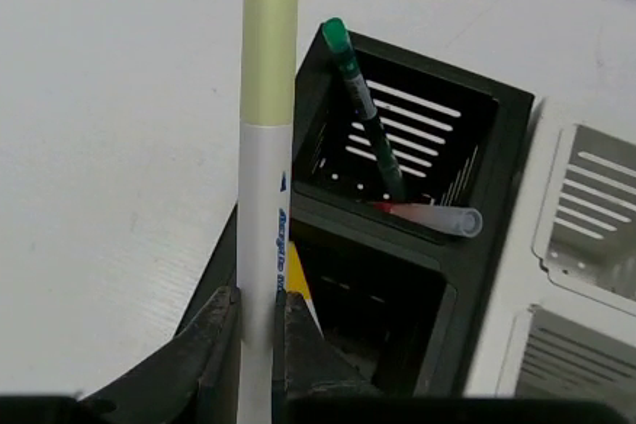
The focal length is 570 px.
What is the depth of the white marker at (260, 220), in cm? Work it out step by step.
True size ≈ 1.2 cm
Opposite edges: (238, 220), (286, 222)
Apparent size = √((286 − 238)² + (222 − 220)²) = 48 px
Distance = focal length × true size / apparent size = 570 × 1.2 / 48 = 14.2 cm
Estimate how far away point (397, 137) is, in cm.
31.5
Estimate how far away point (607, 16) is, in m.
0.46
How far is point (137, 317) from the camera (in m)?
0.35
